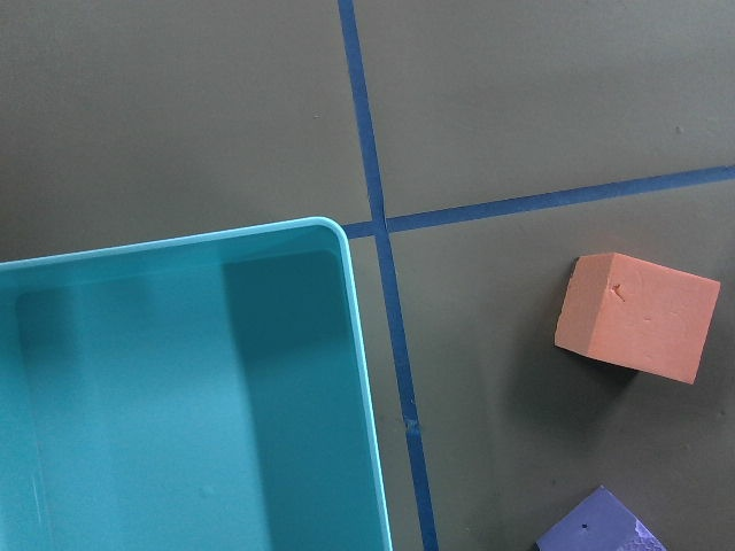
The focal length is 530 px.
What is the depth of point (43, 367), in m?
0.356
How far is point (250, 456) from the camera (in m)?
0.356
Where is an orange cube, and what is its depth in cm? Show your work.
Pixel: (636, 315)
Opposite edges: (622, 366), (650, 263)
Apparent span = sqrt((650 - 622)^2 + (366 - 263)^2) = 107 px
True span: about 6.0 cm
Depth = focal length * true span / apparent span = 530 * 6.0 / 107 = 29.7 cm
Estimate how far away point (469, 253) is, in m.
0.357
